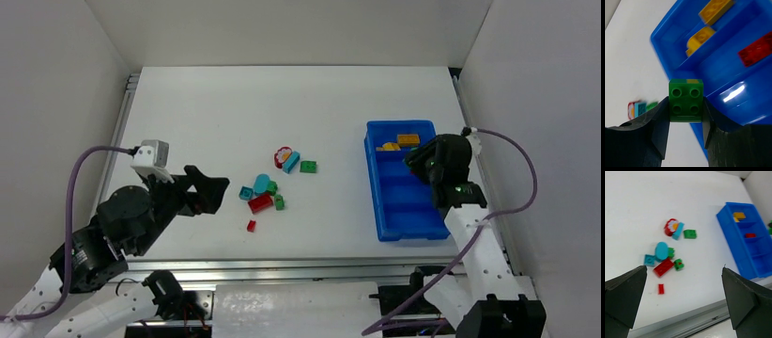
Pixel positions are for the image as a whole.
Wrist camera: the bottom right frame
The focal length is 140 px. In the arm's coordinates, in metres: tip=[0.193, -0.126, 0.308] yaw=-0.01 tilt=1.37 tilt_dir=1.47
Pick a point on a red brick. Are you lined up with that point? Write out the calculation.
Red brick: at (664, 267)
Where the gripper would land if it went straight down: (643, 303)
Error right in the picture ~ 0.045 m
Error up in the picture ~ 0.109 m
Picture right, in the arm's axes = (cos(yaw), sin(yaw)) = (cos(-0.01), sin(-0.01)) = (1.000, -0.010)
Picture up, in the arm's axes = (-sin(yaw), cos(yaw)) = (0.010, 1.000)
Move = error right * picture right + error up * picture up = 0.045 * (1.000, -0.010) + 0.109 * (0.010, 1.000) = (0.046, 0.109) m
Goal = tip + move = (0.193, -0.126) + (0.046, 0.109) = (0.239, -0.017) m
Distance to move = sqrt(0.046**2 + 0.109**2) = 0.118 m
Lined up (within 0.02 m)? 0.118 >= 0.02, so no
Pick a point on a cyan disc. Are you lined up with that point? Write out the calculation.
Cyan disc: at (661, 250)
Where the gripper would land if it went straight down: (643, 303)
Error right in the picture ~ 0.028 m
Error up in the picture ~ 0.157 m
Picture right, in the arm's axes = (cos(yaw), sin(yaw)) = (cos(-0.01), sin(-0.01)) = (1.000, -0.010)
Picture up, in the arm's axes = (-sin(yaw), cos(yaw)) = (0.010, 1.000)
Move = error right * picture right + error up * picture up = 0.028 * (1.000, -0.010) + 0.157 * (0.010, 1.000) = (0.030, 0.157) m
Goal = tip + move = (0.193, -0.126) + (0.030, 0.157) = (0.223, 0.031) m
Distance to move = sqrt(0.030**2 + 0.157**2) = 0.160 m
Lined up (within 0.02 m)? 0.160 >= 0.02, so no
